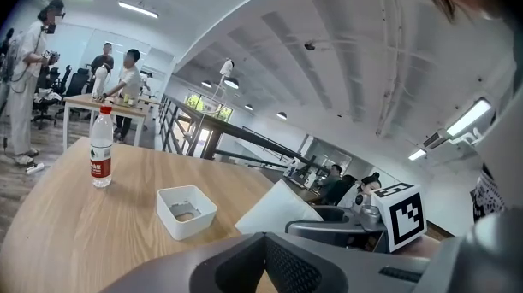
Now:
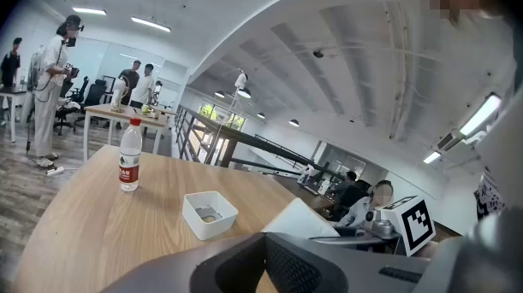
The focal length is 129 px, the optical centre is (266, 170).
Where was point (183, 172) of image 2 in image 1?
[161, 166]
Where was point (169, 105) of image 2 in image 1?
[154, 95]
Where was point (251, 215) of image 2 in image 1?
[233, 211]
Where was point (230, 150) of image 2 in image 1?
[214, 142]
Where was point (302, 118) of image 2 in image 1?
[290, 111]
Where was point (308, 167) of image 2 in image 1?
[295, 160]
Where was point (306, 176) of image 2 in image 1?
[292, 169]
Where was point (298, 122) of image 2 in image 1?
[286, 115]
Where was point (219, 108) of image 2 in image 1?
[206, 99]
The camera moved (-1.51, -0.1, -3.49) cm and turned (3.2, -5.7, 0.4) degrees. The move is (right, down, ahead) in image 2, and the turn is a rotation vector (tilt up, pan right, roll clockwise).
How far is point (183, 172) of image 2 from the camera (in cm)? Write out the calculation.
Same point in image 1: (161, 166)
Lens distortion: too large to triangulate
Depth by eye ≈ 56.1 cm
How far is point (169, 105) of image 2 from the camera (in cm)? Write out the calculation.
Same point in image 1: (154, 95)
Lens distortion: too large to triangulate
Depth by eye ≈ 380.4 cm
